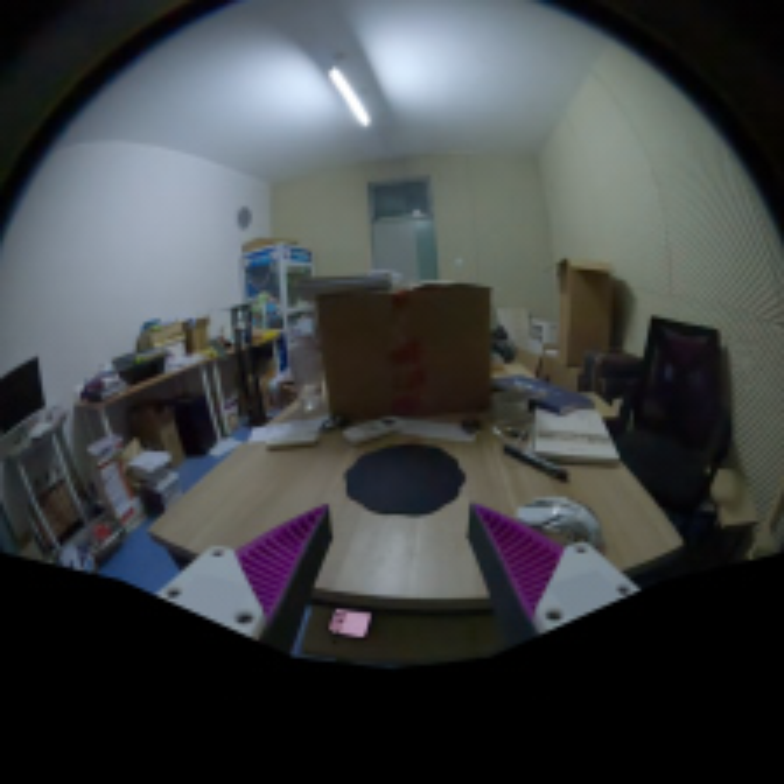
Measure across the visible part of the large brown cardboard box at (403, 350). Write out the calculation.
Actual size ≈ 39.8 cm
Edge pixels: (324, 355), (488, 346)
Size in the image = √((488 − 324)² + (355 − 346)²) = 164 px
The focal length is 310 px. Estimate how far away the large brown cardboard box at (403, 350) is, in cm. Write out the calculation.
Distance = focal length × actual size ÷ size in the image = 310 × 39.8 ÷ 164 = 75.2 cm
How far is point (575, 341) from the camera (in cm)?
197.5
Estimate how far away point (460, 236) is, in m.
3.549
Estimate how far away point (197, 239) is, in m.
2.535
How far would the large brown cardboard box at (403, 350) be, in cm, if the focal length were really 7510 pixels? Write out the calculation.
Distance = focal length × actual size ÷ size in the image = 7510 × 39.8 ÷ 164 = 1822.5 cm
